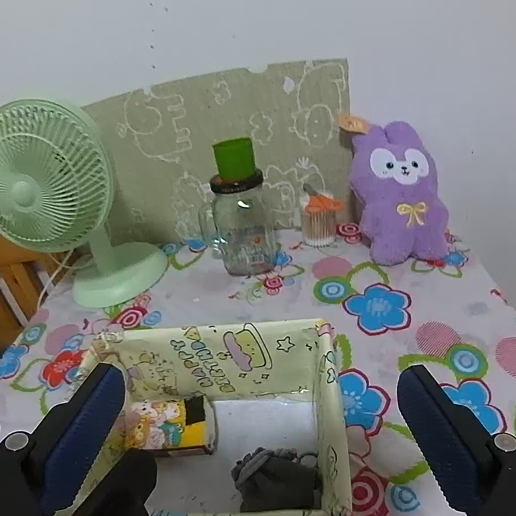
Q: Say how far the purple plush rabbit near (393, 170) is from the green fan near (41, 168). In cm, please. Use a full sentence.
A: The direct distance between the purple plush rabbit near (393, 170) and the green fan near (41, 168) works out to 45.7 cm.
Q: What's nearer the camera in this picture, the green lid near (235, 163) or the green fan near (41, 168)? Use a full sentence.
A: Out of the green lid near (235, 163) and the green fan near (41, 168), closest to the camera is the green fan.
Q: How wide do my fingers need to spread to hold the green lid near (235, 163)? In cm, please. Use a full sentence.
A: Width-wise, the green lid near (235, 163) comes in at 4.9 cm.
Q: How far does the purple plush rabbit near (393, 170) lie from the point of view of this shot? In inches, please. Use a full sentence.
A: The range from the camera to the purple plush rabbit near (393, 170) is 17.9 in.
